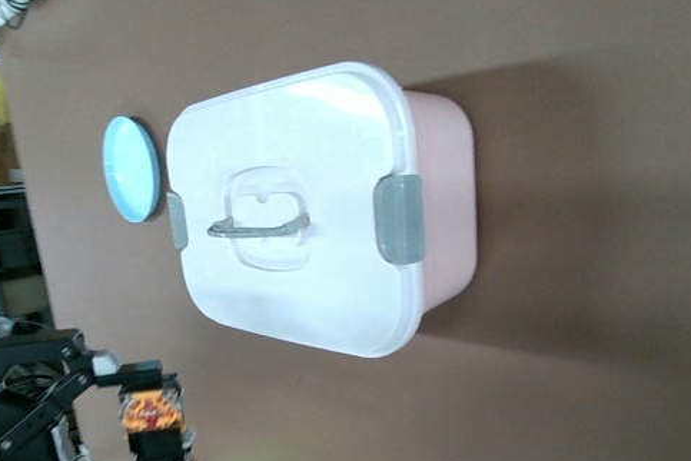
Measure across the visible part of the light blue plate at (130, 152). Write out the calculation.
Real size ≈ 18.5 cm
Edge pixels: (131, 119), (131, 221)
Size in pixels = 221 − 119 = 102 px
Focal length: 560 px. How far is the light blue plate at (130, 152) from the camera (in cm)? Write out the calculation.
Depth = focal length × real size / size in pixels = 560 × 18.5 / 102 = 101.6 cm
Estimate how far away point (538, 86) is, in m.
0.461
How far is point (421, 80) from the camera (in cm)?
54.0
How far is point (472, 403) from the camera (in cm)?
58.8
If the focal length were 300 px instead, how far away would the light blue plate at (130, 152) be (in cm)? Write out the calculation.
Depth = focal length × real size / size in pixels = 300 × 18.5 / 102 = 54.4 cm
